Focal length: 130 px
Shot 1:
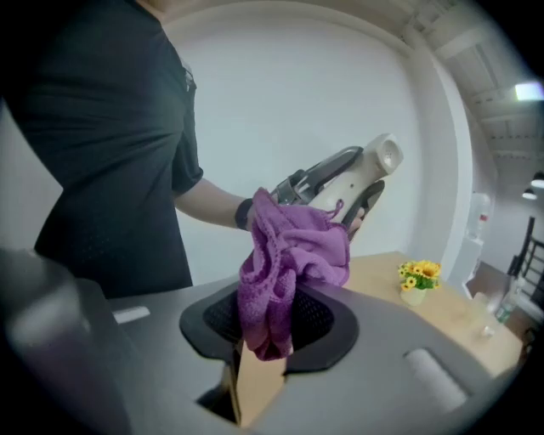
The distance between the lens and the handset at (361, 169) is 5.7 inches.
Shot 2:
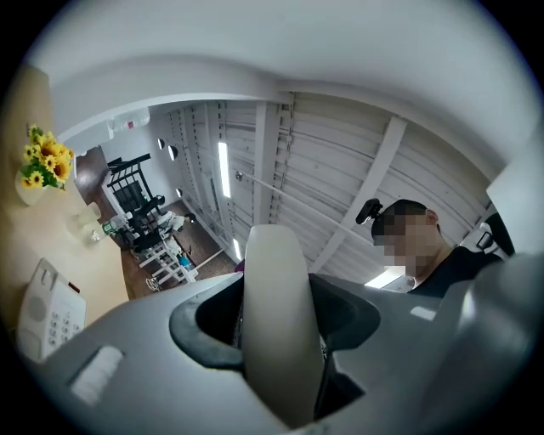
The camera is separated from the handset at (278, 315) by 3.1 inches.
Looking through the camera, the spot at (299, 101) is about 57.8 inches away.
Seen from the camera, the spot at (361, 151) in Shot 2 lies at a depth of 53.0 inches.
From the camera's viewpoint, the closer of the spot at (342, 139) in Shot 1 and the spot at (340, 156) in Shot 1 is the spot at (340, 156) in Shot 1.
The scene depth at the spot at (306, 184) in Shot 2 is 83.3 inches.
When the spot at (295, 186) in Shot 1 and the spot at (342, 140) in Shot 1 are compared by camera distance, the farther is the spot at (342, 140) in Shot 1.
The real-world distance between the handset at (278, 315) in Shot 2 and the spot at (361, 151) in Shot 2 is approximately 74.6 inches.
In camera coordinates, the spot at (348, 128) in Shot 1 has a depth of 23.0 inches.
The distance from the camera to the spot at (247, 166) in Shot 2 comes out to 109.9 inches.
